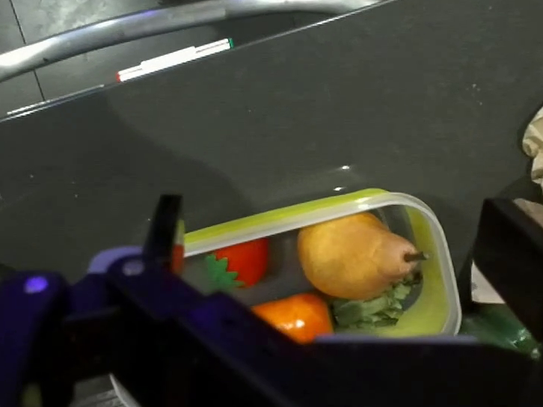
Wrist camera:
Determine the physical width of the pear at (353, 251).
2.1 inches
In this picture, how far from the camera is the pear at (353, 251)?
13.2 inches
